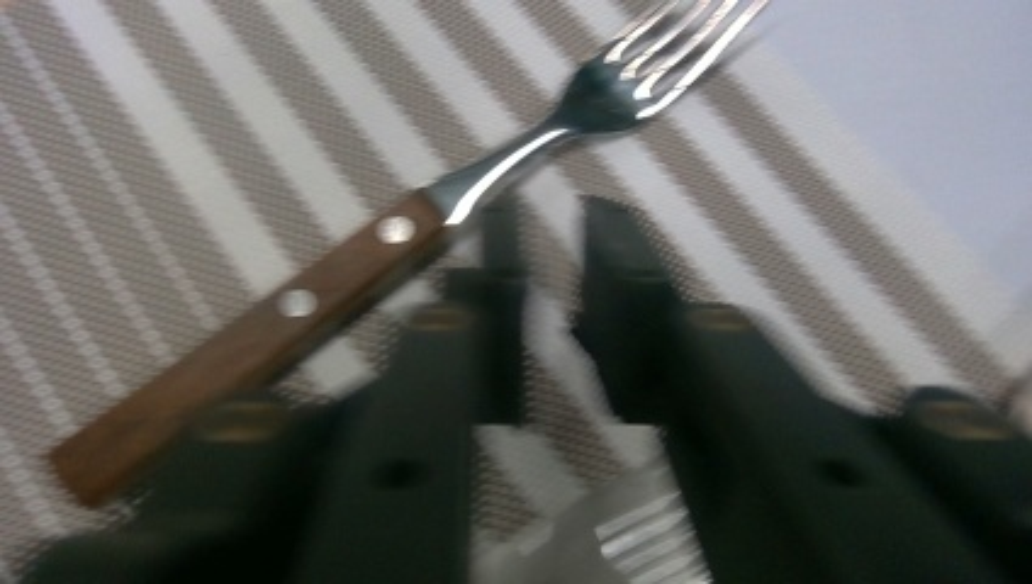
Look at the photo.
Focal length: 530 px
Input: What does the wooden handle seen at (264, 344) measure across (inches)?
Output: Around 0.5 inches, I'd say.
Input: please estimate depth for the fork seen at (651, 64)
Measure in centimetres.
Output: 13.8 centimetres.
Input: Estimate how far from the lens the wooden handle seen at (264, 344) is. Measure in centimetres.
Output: It's 10.8 centimetres away.
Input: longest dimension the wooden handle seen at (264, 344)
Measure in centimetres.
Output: 8.9 centimetres, roughly.
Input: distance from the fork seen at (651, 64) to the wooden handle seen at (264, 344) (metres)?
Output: Approximately 0.116 metres.
